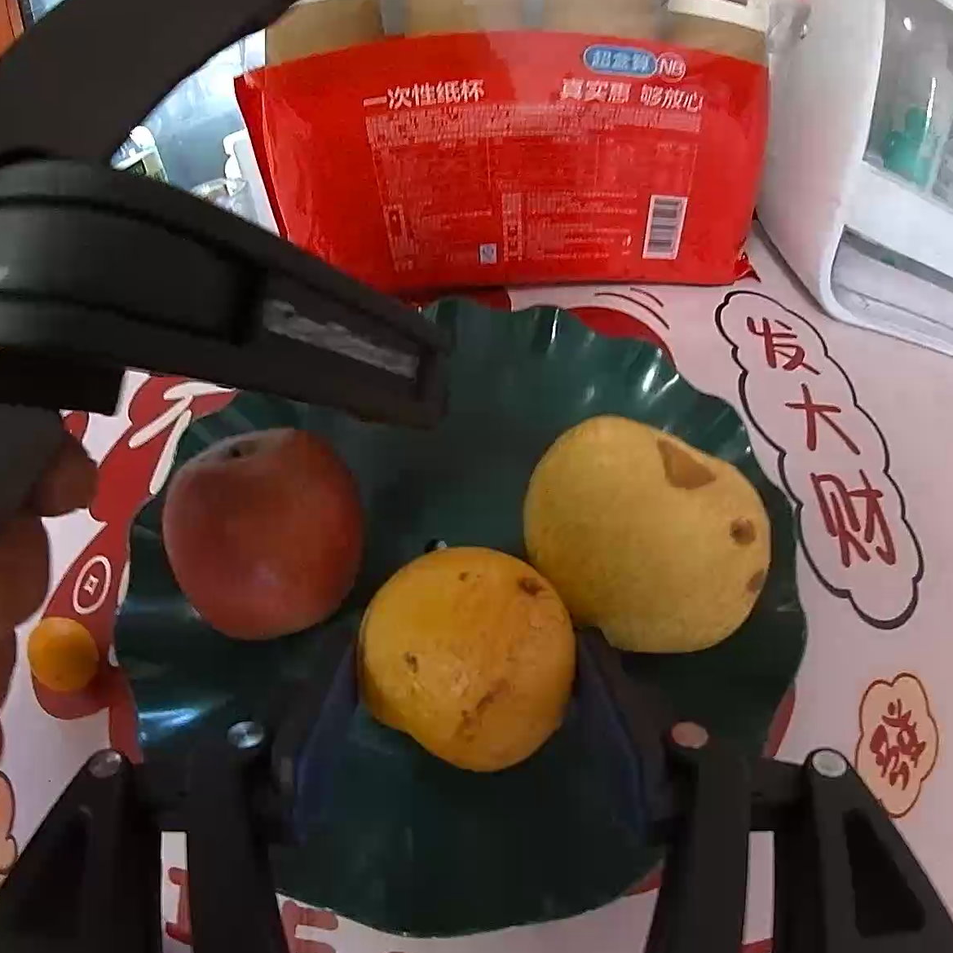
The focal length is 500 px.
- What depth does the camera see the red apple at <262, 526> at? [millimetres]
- About 124 millimetres.
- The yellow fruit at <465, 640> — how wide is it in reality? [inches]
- About 1.9 inches.
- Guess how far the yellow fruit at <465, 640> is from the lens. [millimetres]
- It's about 96 millimetres away.
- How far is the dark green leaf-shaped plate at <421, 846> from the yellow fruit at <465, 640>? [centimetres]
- It comes to 6.9 centimetres.
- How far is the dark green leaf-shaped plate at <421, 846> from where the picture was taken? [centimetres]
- Maybe 11.2 centimetres.
